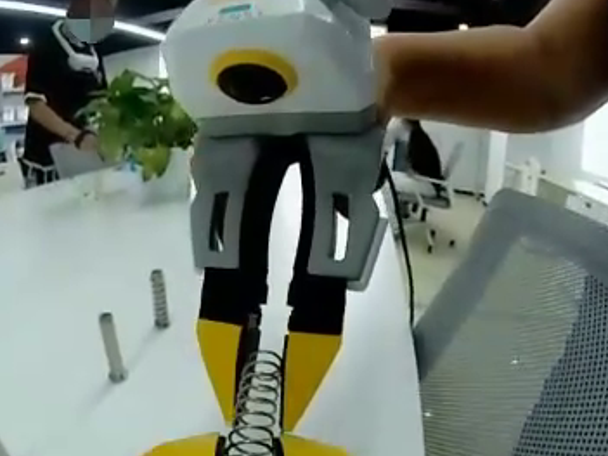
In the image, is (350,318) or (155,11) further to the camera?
(155,11)

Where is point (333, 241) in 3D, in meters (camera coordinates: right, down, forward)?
(0.012, 0.006, 0.149)

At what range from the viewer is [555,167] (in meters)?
3.205

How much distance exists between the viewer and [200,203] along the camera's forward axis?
158 millimetres

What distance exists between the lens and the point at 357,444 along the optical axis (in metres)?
0.206

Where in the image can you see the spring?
[255,413]

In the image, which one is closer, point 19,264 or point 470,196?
point 19,264

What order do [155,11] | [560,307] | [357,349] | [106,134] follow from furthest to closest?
[155,11], [106,134], [357,349], [560,307]

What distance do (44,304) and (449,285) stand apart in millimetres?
441

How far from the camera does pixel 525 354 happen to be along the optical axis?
0.738 ft

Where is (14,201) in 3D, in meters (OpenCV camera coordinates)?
(-0.878, -0.105, 0.871)

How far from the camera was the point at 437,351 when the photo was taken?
0.319 metres

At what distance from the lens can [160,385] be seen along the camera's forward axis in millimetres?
245

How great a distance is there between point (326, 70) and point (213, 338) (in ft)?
0.367

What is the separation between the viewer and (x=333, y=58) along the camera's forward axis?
0.107 m

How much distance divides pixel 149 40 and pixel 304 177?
6208 millimetres

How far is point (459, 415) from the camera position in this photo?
239 millimetres

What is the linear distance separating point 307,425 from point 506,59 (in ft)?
0.991
